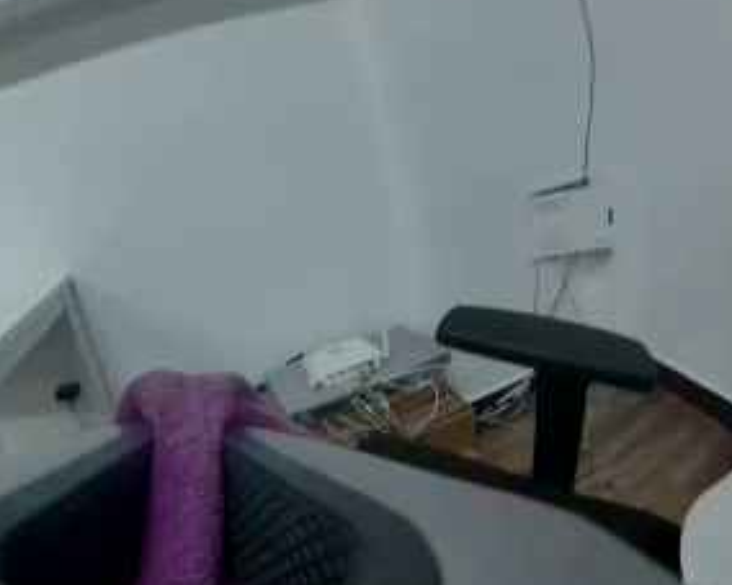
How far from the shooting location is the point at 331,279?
1070 mm

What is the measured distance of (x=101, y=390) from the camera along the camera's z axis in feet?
2.99

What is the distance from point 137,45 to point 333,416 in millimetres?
991

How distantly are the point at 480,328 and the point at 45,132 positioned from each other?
0.98m

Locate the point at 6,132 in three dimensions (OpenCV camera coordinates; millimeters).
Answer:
(-840, -389, 607)

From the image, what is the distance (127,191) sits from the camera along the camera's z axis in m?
0.79

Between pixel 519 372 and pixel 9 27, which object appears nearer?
pixel 9 27

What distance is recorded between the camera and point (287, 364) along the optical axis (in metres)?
1.06

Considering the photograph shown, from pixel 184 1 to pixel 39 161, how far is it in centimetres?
54.9

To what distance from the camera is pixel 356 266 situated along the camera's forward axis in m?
1.09

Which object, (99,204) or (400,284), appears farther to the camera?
(400,284)

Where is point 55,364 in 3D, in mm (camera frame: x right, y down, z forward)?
(-834, 239, 846)

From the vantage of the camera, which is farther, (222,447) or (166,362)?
(166,362)

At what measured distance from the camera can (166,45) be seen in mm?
718

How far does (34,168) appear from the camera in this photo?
66.9 centimetres

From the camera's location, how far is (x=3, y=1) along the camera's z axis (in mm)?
423

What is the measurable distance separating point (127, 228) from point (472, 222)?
2.994 ft

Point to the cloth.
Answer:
(171, 581)
